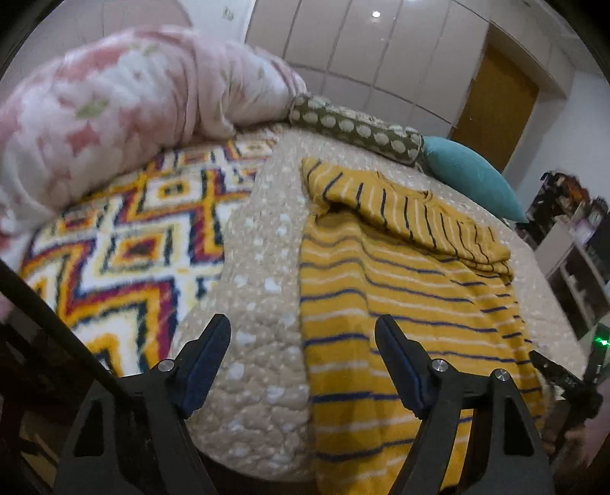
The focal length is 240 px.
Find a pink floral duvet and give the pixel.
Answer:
(114, 114)

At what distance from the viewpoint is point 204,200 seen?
0.29 m

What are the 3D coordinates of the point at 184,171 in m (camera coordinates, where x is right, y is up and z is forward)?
(-0.187, 0.132, 0.319)

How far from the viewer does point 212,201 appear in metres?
0.29

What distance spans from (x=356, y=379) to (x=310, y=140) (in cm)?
58.5

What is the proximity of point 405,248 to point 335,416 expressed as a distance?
0.24 meters

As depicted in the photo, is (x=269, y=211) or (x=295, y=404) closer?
(x=295, y=404)

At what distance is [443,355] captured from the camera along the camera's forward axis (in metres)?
0.18

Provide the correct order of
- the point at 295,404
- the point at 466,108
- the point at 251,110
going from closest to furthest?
1. the point at 295,404
2. the point at 251,110
3. the point at 466,108

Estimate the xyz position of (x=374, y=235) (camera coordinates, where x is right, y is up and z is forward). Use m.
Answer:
(0.094, 0.027, 0.300)

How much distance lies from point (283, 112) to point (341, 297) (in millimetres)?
623

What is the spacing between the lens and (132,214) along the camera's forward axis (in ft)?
0.78

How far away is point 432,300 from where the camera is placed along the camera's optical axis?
23.7 centimetres

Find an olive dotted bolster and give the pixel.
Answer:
(354, 129)

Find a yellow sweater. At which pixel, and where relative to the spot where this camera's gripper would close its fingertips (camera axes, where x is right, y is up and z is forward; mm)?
(404,304), offset (105, -16, 94)

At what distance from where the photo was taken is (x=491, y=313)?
0.777 feet

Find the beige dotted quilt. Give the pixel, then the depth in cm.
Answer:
[263,274], 21.3 cm

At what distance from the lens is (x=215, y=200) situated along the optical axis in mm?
294

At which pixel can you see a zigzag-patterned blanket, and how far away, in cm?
[126,247], 19.6 cm

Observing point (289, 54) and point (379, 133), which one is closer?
point (379, 133)

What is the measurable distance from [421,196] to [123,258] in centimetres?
54.6

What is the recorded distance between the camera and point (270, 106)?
0.52 m
